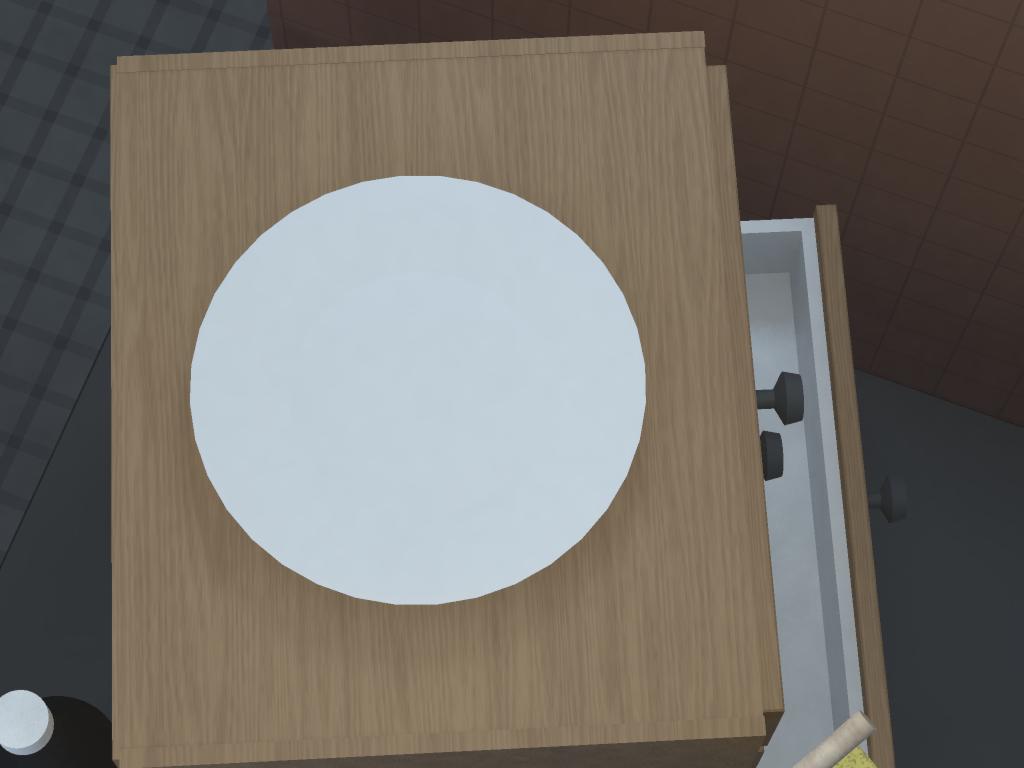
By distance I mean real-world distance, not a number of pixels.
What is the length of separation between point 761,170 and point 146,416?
659 mm

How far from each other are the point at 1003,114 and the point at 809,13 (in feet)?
0.456

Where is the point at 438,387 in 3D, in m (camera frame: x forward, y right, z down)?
(1.275, -0.036, 0.002)

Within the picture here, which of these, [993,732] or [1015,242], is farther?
[1015,242]

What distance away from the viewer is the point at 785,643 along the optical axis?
60.19 inches

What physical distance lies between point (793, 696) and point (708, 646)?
0.296 meters

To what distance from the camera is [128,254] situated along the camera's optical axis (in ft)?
4.270

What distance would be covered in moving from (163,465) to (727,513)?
0.276m

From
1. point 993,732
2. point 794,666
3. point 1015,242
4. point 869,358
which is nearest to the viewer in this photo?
point 794,666

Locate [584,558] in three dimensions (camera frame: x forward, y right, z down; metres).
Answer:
(1.251, 0.035, 0.084)

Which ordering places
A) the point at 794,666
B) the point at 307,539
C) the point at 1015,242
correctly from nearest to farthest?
the point at 307,539 → the point at 794,666 → the point at 1015,242

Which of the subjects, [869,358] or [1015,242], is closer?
[1015,242]

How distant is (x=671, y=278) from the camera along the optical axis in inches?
51.20

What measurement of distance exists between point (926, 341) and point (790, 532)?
1.507 ft

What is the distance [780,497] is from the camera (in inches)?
61.38

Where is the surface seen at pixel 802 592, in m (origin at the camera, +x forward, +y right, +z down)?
(1.539, 0.172, 0.124)

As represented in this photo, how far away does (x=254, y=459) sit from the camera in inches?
49.37

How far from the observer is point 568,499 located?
1.247 m

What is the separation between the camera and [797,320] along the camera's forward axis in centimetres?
158.2

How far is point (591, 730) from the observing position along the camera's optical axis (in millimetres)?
1222

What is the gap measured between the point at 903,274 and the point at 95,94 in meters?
0.895

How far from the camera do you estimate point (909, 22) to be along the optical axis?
1.548m
